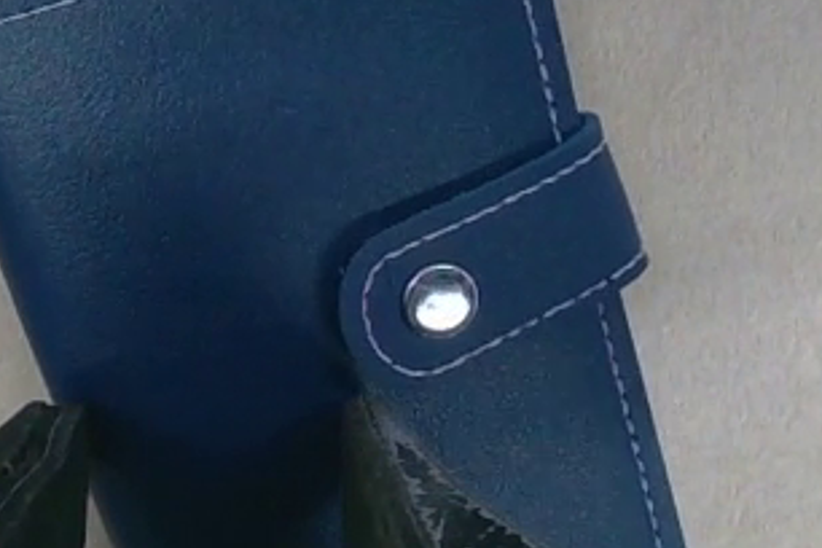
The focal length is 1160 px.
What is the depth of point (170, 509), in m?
0.15
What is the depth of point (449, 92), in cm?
14.4
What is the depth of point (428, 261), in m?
0.14
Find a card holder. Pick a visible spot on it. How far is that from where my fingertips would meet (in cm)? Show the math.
Where the fingertips would meet: pixel (211, 427), depth ≈ 14.8 cm
Card holder: pixel (307, 208), depth ≈ 14.4 cm
Ahead = object depth - fingertip depth = 14.4 - 14.8 = -0.4 cm
Right of the fingertips ≈ 1.2 cm
Down from the fingertips ≈ -2.8 cm
Distance = √(ahead² + right² + down²) = √((-0.4)² + 1.2² + (-2.8)²) = 3.1 cm
